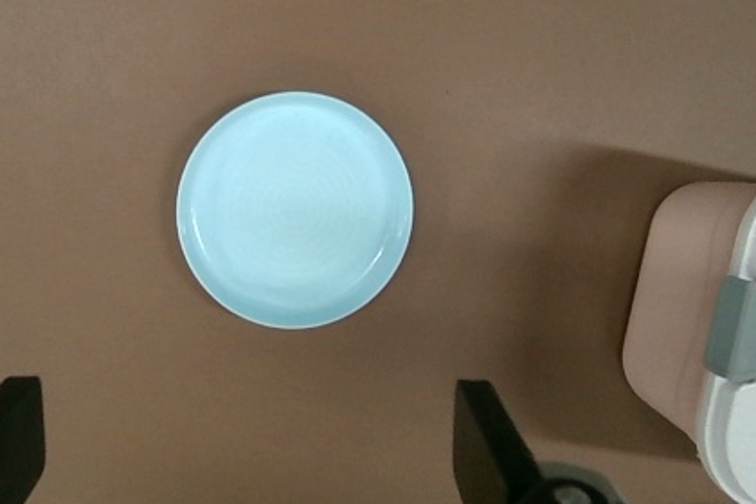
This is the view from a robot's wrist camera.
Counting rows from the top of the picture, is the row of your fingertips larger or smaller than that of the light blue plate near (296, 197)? larger
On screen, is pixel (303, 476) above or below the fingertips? below
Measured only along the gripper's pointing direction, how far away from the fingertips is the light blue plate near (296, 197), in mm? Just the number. 395
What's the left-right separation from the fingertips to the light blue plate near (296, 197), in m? right: 0.013
